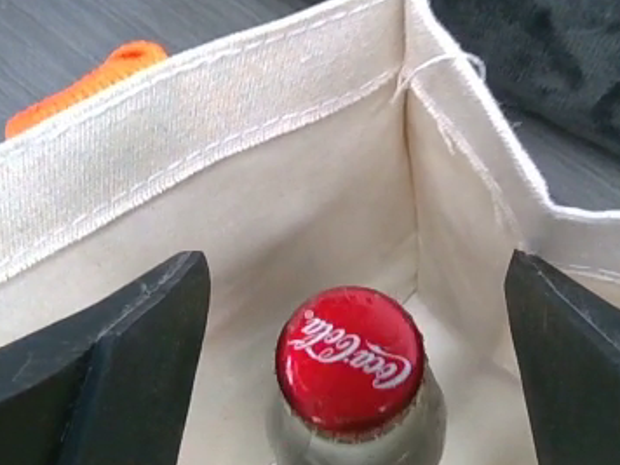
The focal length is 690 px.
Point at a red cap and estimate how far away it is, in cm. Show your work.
Position in the image: (349, 361)
Endpoints: (296, 413), (401, 308)
Apparent size = sqrt((401 - 296)**2 + (413 - 308)**2) = 148 px
Real size ~ 2.6 cm
Depth = focal length * real size / apparent size = 690 * 2.6 / 148 = 12.1 cm
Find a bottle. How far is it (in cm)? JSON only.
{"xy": [357, 422], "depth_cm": 11.6}
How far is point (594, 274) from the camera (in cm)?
15.5
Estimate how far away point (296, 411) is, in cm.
11.9
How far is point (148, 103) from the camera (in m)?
0.146
